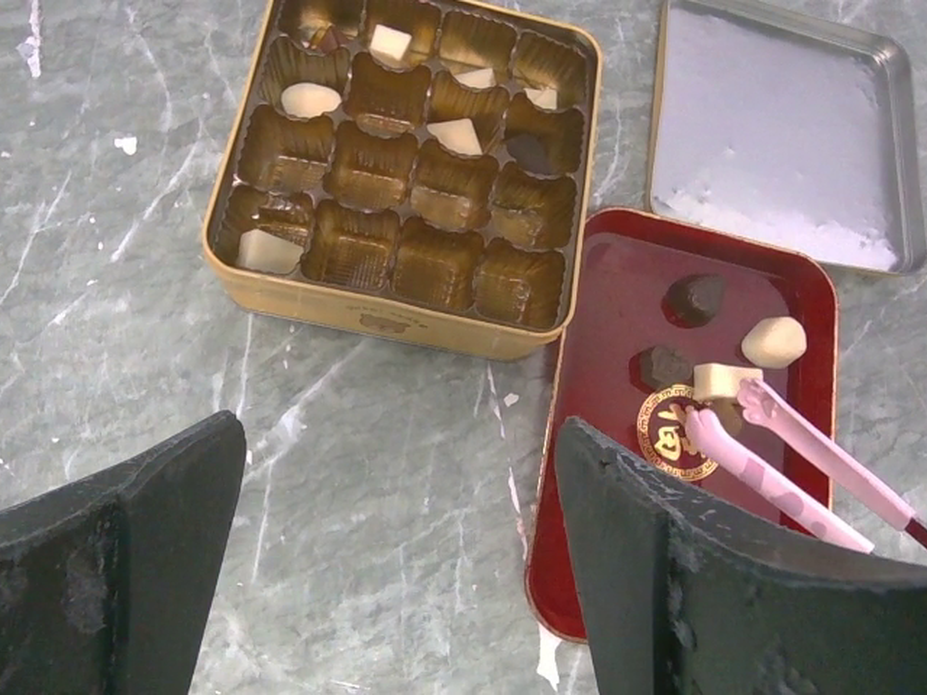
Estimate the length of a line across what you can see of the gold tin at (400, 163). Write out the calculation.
Real span ≈ 18.1 cm
Edge pixels: (233, 132), (588, 199)
Span in pixels = √((588 - 233)² + (199 - 132)²) = 361 px
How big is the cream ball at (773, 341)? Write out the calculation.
Real span ≈ 3.0 cm
Edge pixels: (773, 317), (773, 368)
Span in pixels = 368 - 317 = 51 px
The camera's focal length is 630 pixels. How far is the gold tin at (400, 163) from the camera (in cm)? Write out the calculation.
Depth = focal length · real span / span in pixels = 630 · 18.1 / 361 = 31.6 cm
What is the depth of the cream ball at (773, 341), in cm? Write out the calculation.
Depth = focal length · real span / span in pixels = 630 · 3.0 / 51 = 37.1 cm
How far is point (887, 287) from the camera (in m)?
0.41
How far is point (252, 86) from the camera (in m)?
0.31
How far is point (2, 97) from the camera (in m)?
0.35
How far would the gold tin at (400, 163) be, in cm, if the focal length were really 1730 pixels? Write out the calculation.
Depth = focal length · real span / span in pixels = 1730 · 18.1 / 361 = 86.7 cm
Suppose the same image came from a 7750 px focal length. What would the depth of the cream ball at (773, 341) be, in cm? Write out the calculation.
Depth = focal length · real span / span in pixels = 7750 · 3.0 / 51 = 455.9 cm
